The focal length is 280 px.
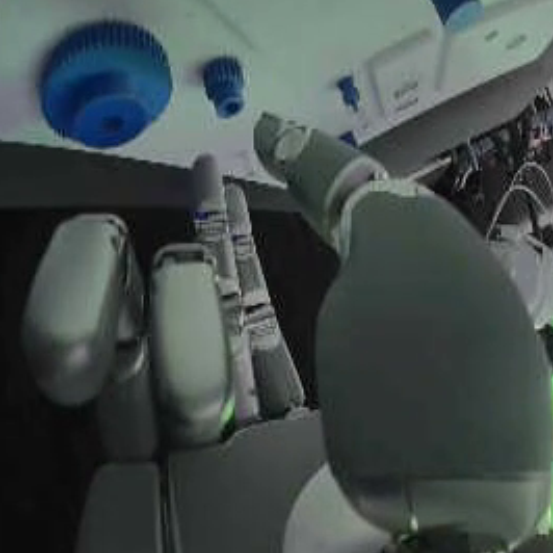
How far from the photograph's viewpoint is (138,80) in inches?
3.94

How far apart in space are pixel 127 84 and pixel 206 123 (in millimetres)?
85

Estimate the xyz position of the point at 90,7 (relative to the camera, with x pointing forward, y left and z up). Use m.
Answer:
(0.069, 0.068, 0.073)

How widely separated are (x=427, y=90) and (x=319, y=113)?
0.118 m

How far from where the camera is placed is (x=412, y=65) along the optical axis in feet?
0.603

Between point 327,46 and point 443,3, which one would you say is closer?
point 443,3

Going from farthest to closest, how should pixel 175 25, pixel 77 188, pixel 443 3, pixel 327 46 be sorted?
pixel 77 188
pixel 327 46
pixel 175 25
pixel 443 3

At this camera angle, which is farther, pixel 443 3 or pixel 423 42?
pixel 423 42

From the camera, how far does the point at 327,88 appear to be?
7.45 inches

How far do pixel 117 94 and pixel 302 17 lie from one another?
0.089m

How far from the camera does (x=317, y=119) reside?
0.756 ft

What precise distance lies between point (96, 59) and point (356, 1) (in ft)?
0.392

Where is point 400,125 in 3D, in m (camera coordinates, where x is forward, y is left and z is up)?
(0.323, -0.160, 0.158)

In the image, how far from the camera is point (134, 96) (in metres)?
0.101

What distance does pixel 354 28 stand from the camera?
130 millimetres

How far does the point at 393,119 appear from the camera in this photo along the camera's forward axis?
0.273 meters

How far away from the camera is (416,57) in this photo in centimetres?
17.4

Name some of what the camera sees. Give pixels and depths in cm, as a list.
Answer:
- blue gear [102, 88]: 9.0 cm
